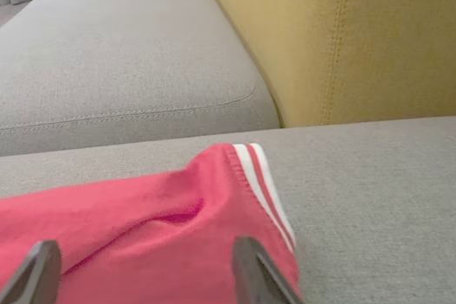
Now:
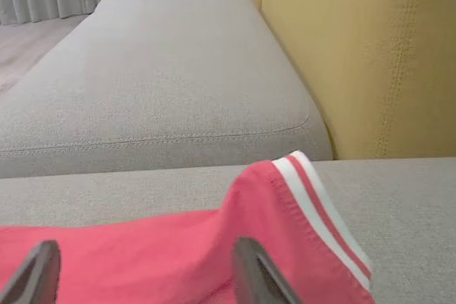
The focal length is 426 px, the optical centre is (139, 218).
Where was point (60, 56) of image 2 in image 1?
[3, 38]
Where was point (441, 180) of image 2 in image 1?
[378, 141]
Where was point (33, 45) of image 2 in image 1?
out of view
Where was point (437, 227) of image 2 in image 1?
[372, 186]
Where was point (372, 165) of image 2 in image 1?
[312, 131]
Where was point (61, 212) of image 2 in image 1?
out of view
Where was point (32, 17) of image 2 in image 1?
out of view
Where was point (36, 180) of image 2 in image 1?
out of view
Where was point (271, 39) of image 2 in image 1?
[219, 15]
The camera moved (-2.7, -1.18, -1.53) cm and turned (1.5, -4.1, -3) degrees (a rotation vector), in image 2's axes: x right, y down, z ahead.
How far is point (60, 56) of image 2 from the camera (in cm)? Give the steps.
In image 1: (3, 38)
Lens distortion: small
With the camera's turn undone = (3, 38) rotated by (-1.5, 4.1, 3) degrees = (46, 48)
Parallax in x = 46 - 60 = -14 px
Pixels from centre = 46 - 139 = -93 px
Depth = (focal length · move right - pixels from centre · move ahead) / parallax = (426 · (-2.7) - (-93) · (-1.53)) / (-14) = (-1150.2 - 142.29) / (-14) = -1292.49 / (-14) = 92.3 cm
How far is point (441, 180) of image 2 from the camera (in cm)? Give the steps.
In image 1: (378, 141)
Lens distortion: too large to triangulate
Depth by eye ≈ 34.6 cm
